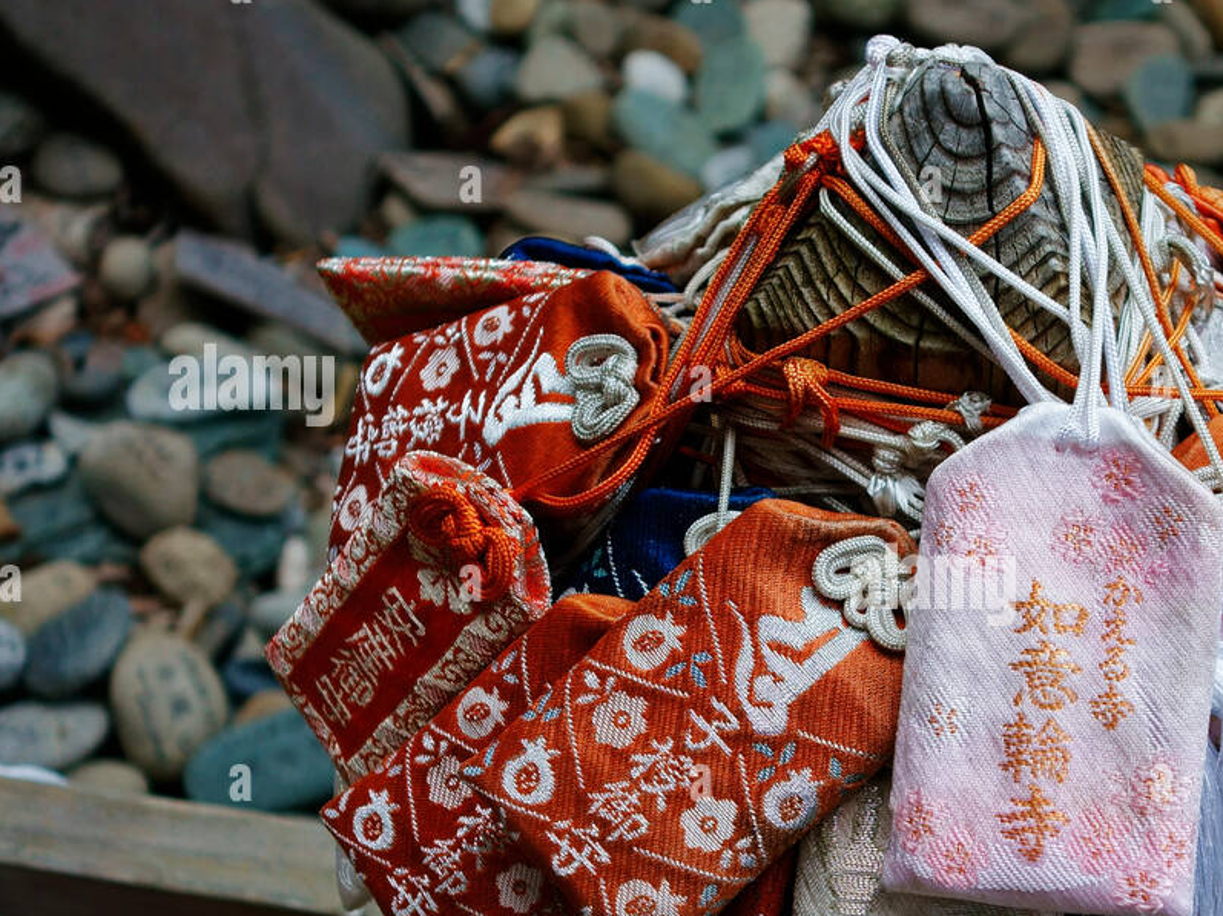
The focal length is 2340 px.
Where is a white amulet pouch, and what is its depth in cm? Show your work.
Position in the image: (1058, 671)
Endpoints: (1038, 910), (1081, 411)
Span in the image = √((1081 − 1038)² + (910 − 411)²) = 501 px
Physical span ≈ 7.1 cm
Distance = focal length × physical span / span in the image = 2340 × 7.1 / 501 = 33.2 cm
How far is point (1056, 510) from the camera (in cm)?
33.6
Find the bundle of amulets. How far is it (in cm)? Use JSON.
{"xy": [967, 677], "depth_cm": 33.0}
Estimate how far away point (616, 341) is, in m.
0.371
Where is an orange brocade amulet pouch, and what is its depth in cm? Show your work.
Position in the image: (708, 726)
Endpoints: (560, 890), (887, 522)
Span in the image = √((887 − 560)² + (890 − 522)²) = 492 px
Physical span ≈ 7.1 cm
Distance = focal length × physical span / span in the image = 2340 × 7.1 / 492 = 33.8 cm
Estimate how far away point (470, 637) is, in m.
0.363
